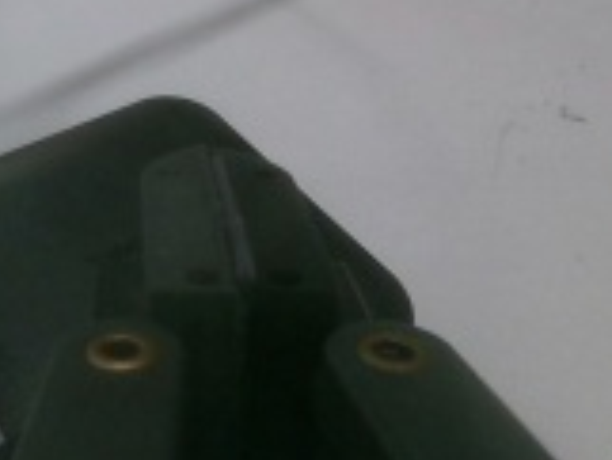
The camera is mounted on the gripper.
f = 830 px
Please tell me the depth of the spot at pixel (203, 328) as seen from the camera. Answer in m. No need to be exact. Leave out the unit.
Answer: 0.08
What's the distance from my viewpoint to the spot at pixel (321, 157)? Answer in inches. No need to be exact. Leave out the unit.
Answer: 9
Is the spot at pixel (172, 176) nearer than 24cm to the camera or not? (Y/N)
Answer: Y
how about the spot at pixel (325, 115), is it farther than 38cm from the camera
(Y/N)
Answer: N
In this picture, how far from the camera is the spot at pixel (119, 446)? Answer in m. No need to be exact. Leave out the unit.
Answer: 0.06
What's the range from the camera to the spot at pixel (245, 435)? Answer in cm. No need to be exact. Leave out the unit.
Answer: 8
